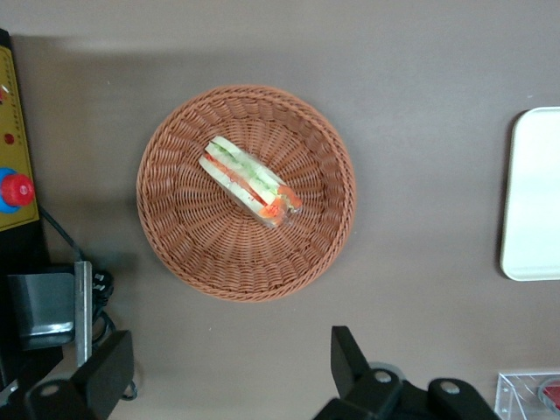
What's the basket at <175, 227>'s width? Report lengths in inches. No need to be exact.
11 in
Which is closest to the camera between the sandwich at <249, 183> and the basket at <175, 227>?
The sandwich
